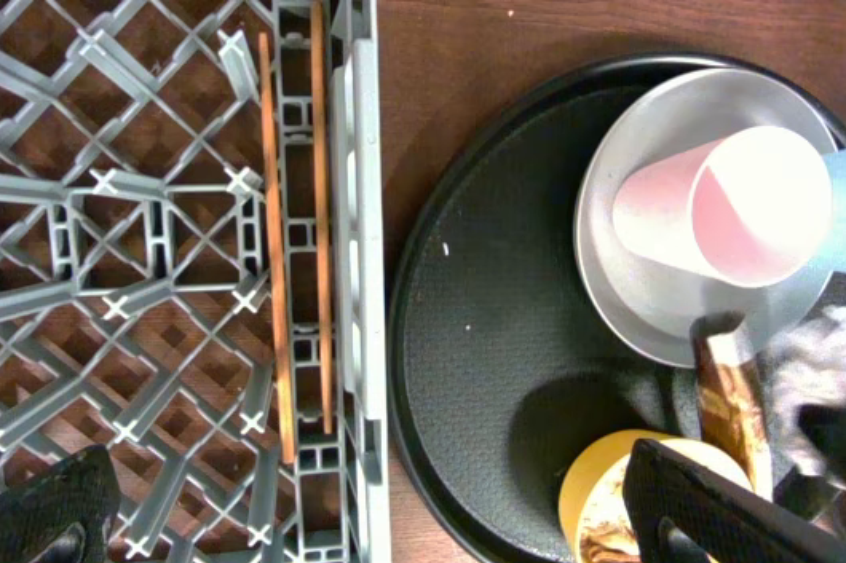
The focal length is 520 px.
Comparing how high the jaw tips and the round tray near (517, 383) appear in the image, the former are lower.
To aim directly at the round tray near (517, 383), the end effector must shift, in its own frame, down.
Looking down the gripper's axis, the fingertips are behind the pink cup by 18.0 cm.
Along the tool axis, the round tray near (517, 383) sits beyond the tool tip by 20.7 cm.
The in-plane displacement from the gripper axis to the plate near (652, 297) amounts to 18.4 cm right and 8.4 cm down.
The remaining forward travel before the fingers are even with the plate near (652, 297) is 23.5 cm.
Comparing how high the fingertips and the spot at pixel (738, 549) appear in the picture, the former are higher.
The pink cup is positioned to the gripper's right.
